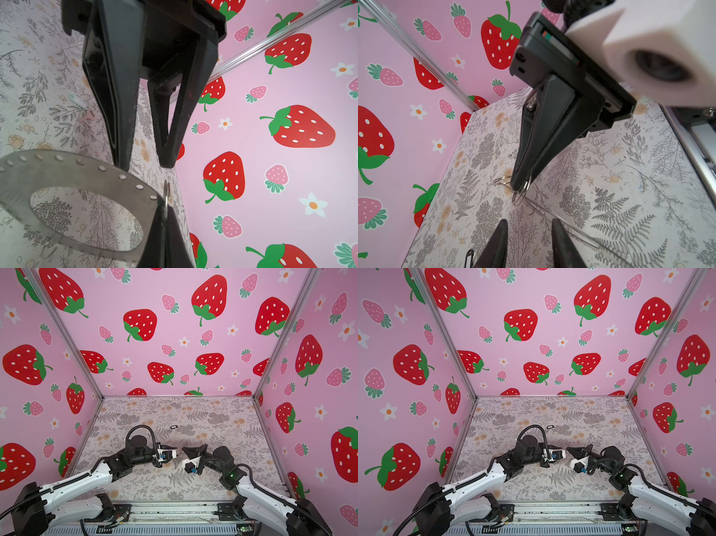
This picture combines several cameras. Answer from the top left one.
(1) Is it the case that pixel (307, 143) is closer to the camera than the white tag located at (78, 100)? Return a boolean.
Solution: False
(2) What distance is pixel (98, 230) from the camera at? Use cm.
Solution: Its depth is about 25.7 centimeters.
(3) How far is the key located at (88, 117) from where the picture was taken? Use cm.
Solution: Depth: 33.3 centimeters.
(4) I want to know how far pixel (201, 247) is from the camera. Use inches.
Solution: Maybe 22.8 inches.
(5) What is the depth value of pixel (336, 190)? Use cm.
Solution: Around 50.8 centimeters.
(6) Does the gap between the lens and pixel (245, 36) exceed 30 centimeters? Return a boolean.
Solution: True
